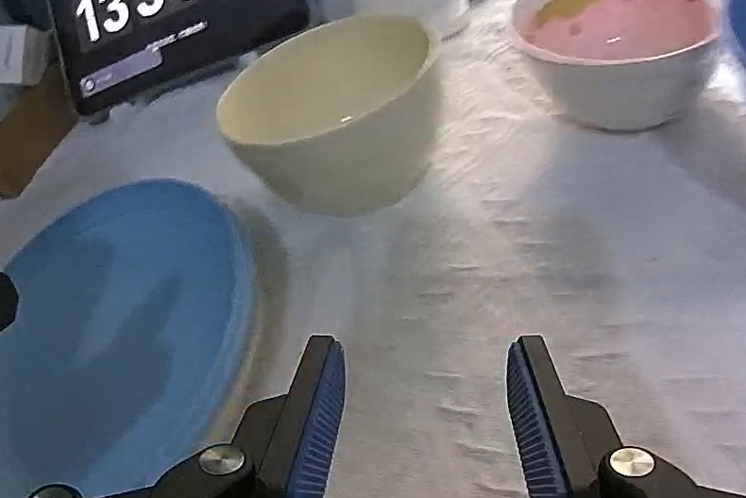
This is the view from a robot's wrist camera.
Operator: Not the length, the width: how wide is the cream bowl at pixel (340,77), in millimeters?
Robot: 99
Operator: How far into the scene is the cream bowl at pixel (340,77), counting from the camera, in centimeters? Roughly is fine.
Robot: 33
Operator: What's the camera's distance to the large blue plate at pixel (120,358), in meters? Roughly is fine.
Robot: 0.26
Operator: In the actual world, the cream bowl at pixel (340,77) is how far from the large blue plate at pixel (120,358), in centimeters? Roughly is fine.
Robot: 20
